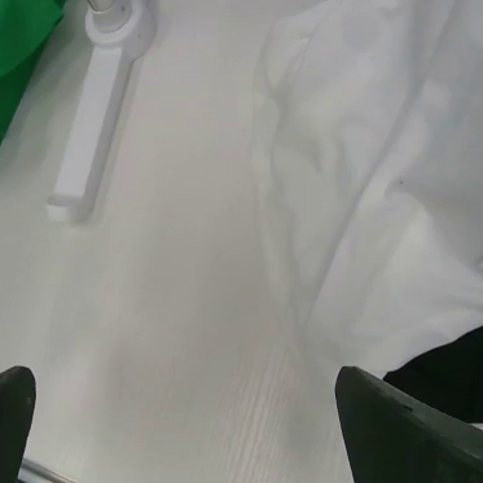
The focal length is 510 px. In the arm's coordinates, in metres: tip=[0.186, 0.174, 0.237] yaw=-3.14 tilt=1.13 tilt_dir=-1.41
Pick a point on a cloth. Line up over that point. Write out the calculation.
Cloth: at (434, 128)
Going straight down, the gripper lands at: (286, 409)
Offset right in the image ≈ 0.096 m
Offset up in the image ≈ 0.137 m
Image right, in the arm's axes = (cos(yaw), sin(yaw)) = (cos(-3.14), sin(-3.14)) = (-1.000, -0.002)
Image up, in the arm's axes = (-sin(yaw), cos(yaw)) = (0.002, -1.000)
Move = offset right × image right + offset up × image up = 0.096 × (-1.000, -0.002) + 0.137 × (0.002, -1.000) = (-0.096, -0.137) m
Goal = tip + move = (0.186, 0.174) + (-0.096, -0.137) = (0.090, 0.037) m
Distance to move = √((-0.096)² + (-0.137)²) = 0.167 m
Lined up to begin with (within 0.02 m)? 0.167 ≥ 0.02, so no
